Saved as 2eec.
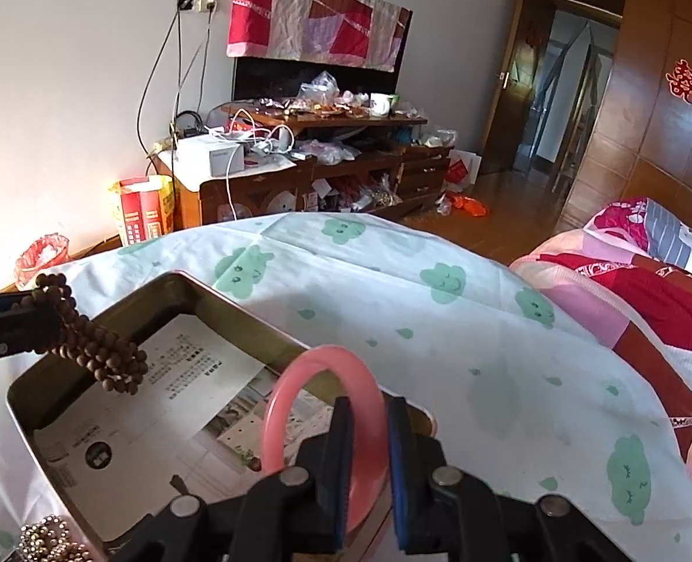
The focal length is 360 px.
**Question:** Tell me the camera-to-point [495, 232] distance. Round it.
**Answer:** About 2.0 meters.

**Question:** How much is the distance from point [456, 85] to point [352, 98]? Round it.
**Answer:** About 1.3 meters.

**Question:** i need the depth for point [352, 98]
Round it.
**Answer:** About 1.3 meters.

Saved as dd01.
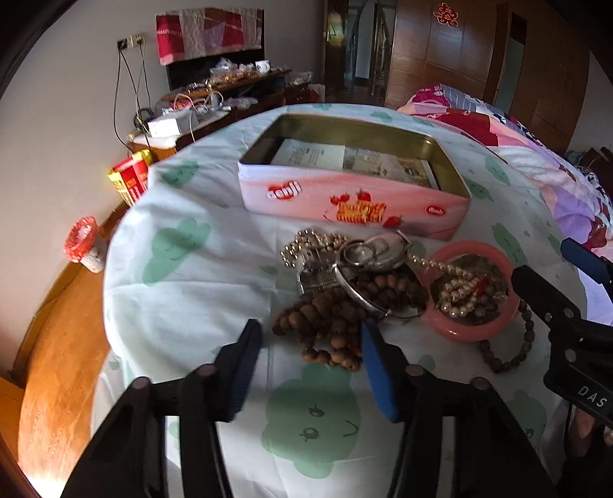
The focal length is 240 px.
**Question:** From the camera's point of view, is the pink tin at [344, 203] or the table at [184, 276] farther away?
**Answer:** The pink tin.

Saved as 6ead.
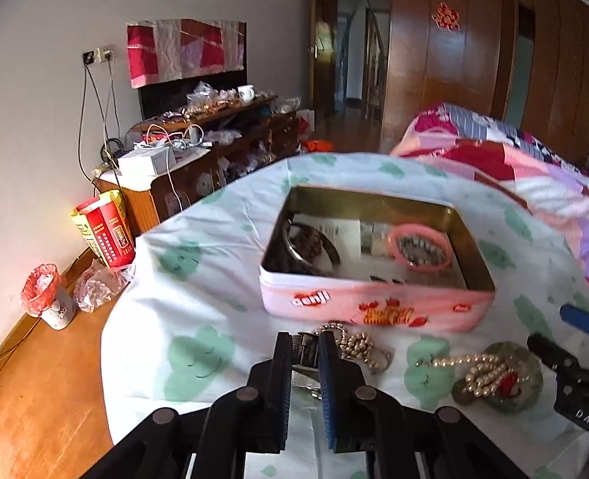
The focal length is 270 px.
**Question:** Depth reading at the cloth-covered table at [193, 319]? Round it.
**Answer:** About 0.2 meters.

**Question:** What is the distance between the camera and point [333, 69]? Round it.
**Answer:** About 3.4 meters.

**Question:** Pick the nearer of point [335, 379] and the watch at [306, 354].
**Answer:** Point [335, 379].

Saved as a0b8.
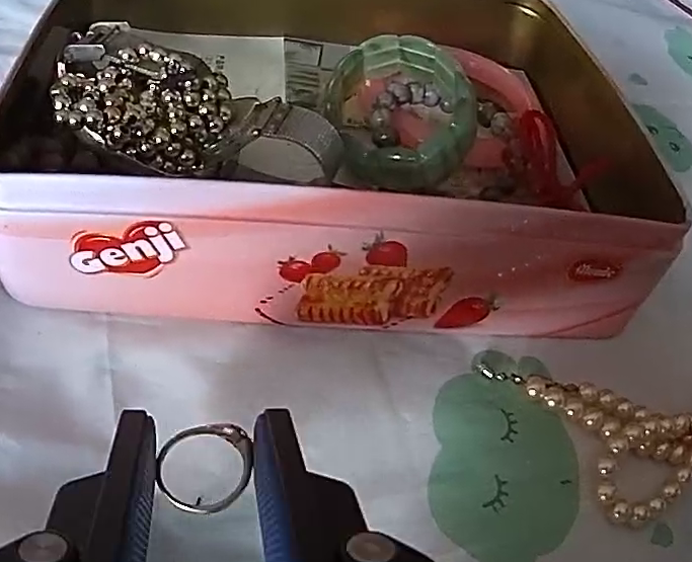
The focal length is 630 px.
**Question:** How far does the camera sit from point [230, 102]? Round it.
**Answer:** About 0.2 meters.

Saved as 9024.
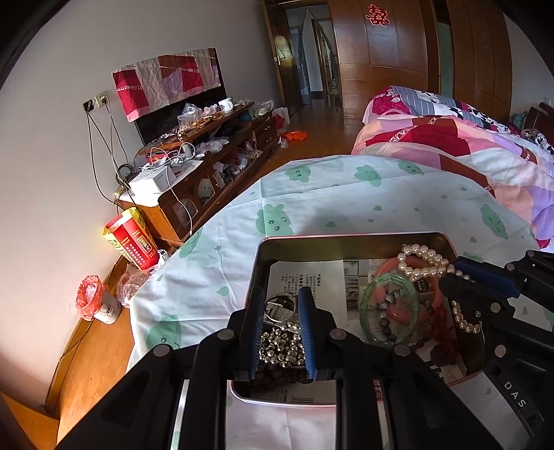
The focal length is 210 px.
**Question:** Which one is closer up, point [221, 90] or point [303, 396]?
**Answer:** Point [303, 396].

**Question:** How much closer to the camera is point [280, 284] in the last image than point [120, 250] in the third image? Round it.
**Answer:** 0.9 meters.

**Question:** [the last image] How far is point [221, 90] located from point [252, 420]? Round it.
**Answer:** About 2.0 meters.

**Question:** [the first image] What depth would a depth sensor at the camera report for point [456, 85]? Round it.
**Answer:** About 2.2 meters.

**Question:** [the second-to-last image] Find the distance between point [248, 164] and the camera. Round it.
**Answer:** About 0.2 meters.

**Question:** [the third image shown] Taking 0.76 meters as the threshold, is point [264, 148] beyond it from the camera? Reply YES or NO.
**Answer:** YES.

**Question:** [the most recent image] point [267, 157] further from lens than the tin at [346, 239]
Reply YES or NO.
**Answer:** YES.

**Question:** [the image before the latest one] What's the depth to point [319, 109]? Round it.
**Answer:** About 0.2 meters.

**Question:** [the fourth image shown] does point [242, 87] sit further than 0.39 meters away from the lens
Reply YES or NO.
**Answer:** NO.

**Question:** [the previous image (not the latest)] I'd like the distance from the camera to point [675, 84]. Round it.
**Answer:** About 0.3 meters.

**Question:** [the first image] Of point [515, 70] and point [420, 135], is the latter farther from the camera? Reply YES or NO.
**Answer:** NO.

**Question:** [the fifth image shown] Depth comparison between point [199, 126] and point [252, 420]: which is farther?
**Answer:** Point [199, 126].

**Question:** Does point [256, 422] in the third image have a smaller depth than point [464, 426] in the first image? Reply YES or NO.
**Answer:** YES.

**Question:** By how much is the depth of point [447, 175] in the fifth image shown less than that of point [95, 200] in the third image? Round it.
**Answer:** 0.7 meters.

